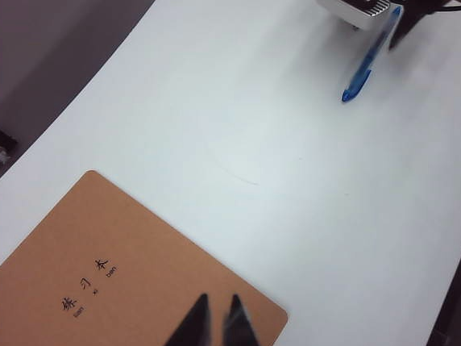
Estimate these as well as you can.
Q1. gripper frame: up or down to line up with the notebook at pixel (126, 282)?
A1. down

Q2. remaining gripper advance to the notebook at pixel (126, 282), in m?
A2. 0.181

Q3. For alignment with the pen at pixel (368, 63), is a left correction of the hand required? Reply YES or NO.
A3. NO

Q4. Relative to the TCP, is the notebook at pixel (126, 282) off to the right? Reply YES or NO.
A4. NO

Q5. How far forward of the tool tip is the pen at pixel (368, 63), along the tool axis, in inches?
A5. 13.9

